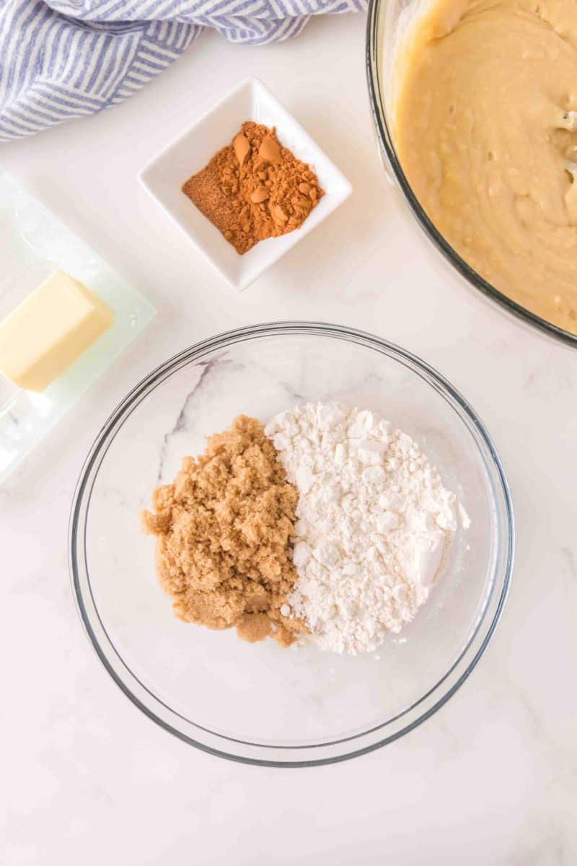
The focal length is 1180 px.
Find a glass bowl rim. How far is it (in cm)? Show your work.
Location: (127, 411)
Edges: (86, 463), (501, 612)
Apparent size = sqrt((501 - 86)^2 + (612 - 463)^2) = 441 px
True size ≈ 21.4 cm
Depth = focal length * true size / apparent size = 1180 * 21.4 / 441 = 57.3 cm
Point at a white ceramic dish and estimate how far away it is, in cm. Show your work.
Location: (200, 154)
Edges: (213, 265), (265, 86)
Apparent size = sqrt((265 - 213)^2 + (265 - 86)^2) = 186 px
True size ≈ 8.9 cm
Depth = focal length * true size / apparent size = 1180 * 8.9 / 186 = 56.5 cm
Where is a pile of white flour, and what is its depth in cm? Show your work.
Location: (360, 522)
Edges: (343, 406), (378, 645)
Apparent size = sqrt((378 - 343)^2 + (645 - 406)^2) = 242 px
True size ≈ 11.2 cm
Depth = focal length * true size / apparent size = 1180 * 11.2 / 242 = 54.6 cm
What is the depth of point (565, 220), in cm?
50.5
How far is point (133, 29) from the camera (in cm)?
57.4
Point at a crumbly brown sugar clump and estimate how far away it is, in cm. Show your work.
Location: (228, 536)
Edges: (235, 418), (241, 636)
Apparent size = sqrt((241 - 235)^2 + (636 - 418)^2) = 218 px
True size ≈ 10.1 cm
Depth = focal length * true size / apparent size = 1180 * 10.1 / 218 = 54.7 cm
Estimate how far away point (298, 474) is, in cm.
55.0
